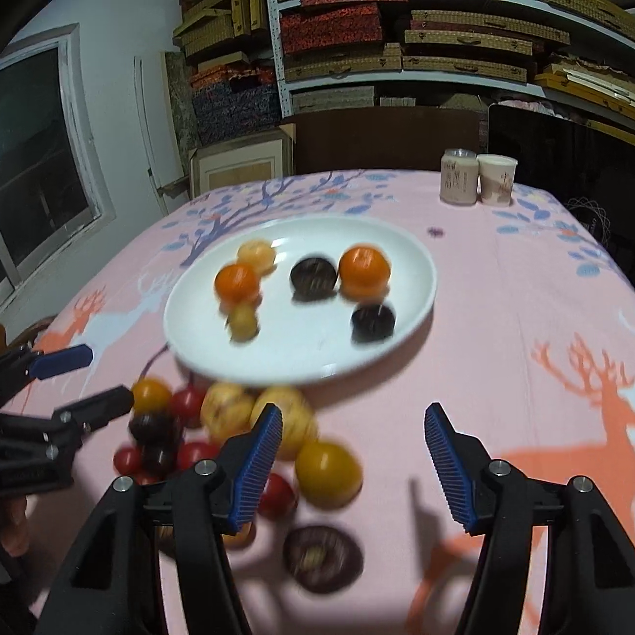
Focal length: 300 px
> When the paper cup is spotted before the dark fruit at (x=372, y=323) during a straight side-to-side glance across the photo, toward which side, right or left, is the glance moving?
left
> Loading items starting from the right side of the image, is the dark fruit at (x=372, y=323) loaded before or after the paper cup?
after
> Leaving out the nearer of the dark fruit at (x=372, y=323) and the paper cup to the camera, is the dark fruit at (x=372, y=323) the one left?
no
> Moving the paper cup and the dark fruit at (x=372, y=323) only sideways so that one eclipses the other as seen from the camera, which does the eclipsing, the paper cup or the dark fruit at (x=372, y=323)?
the dark fruit
